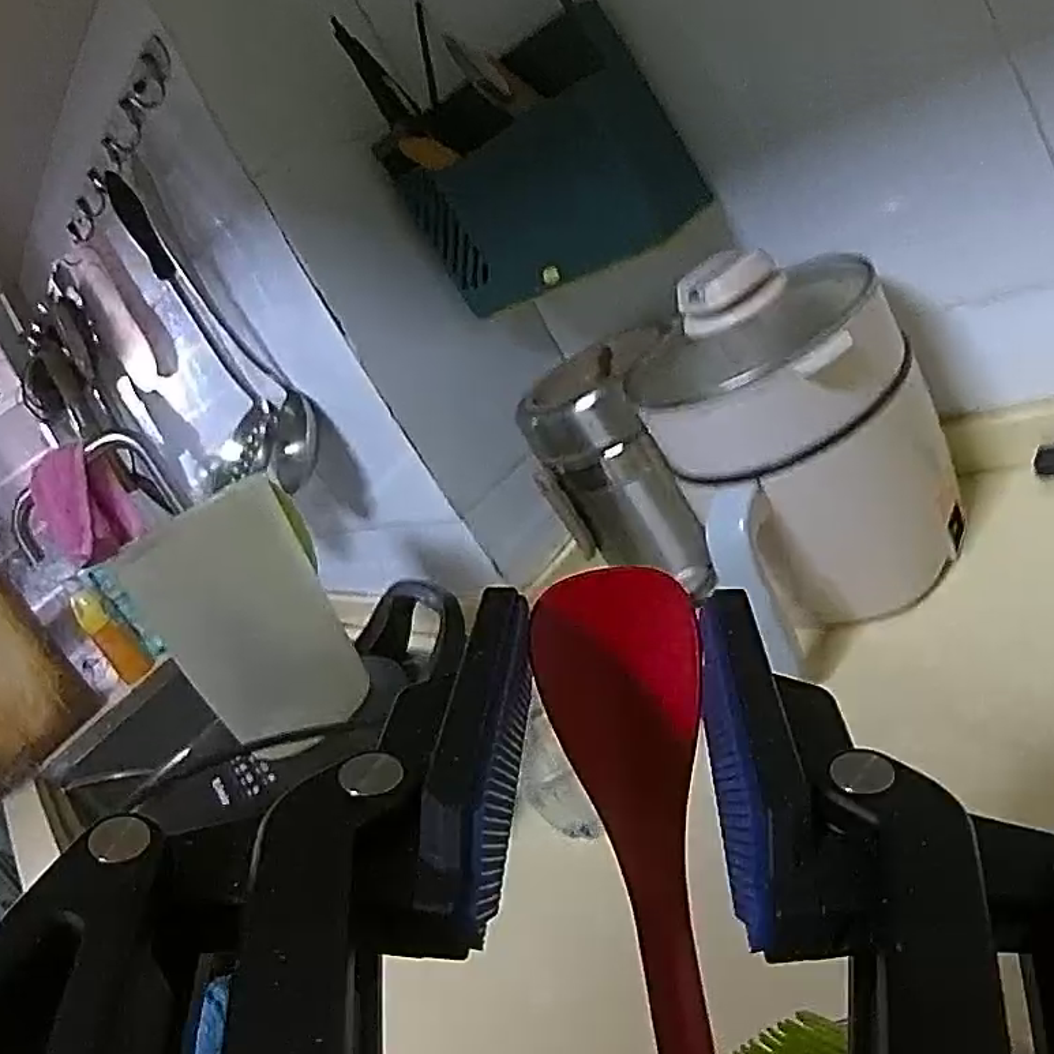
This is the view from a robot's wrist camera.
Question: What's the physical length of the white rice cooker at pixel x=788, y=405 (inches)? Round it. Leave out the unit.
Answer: 9

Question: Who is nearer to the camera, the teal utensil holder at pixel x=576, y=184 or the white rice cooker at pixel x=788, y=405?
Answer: white rice cooker

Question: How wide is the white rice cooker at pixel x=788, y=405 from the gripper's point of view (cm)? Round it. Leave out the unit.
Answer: 15

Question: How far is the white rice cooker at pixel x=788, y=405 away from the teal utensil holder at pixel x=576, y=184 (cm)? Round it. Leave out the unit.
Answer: 22

